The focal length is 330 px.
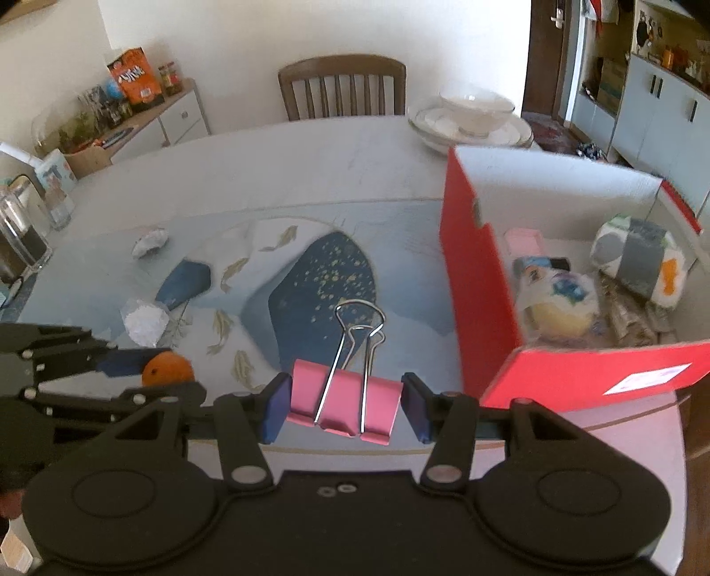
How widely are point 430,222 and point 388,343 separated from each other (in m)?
0.166

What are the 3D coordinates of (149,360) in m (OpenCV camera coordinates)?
(-0.129, 0.037, 0.184)

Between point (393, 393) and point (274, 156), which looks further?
point (274, 156)

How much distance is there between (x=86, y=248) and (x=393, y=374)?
1.759 ft

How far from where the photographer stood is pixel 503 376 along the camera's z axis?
0.160 metres

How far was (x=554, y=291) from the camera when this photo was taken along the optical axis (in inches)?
9.07

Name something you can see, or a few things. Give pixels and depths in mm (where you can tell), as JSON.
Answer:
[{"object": "wooden chair", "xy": [342, 66], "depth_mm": 935}, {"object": "pink binder clip", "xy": [346, 401], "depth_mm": 131}, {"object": "clear container", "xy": [22, 231]}, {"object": "box", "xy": [484, 284], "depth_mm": 197}]

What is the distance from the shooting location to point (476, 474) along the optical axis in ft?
0.651

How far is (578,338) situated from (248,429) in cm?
26.4

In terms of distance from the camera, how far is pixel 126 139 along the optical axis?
2.317ft

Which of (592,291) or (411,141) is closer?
(592,291)

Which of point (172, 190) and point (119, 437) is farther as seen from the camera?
point (172, 190)

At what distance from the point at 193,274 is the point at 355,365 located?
21.9cm

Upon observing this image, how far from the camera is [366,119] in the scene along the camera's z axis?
0.561 meters

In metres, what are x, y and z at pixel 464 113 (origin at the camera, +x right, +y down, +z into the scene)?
(0.164, -0.268, 0.391)

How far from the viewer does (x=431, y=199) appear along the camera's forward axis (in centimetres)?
39.0

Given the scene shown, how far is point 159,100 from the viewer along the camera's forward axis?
0.886 meters

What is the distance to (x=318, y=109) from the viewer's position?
1101 mm
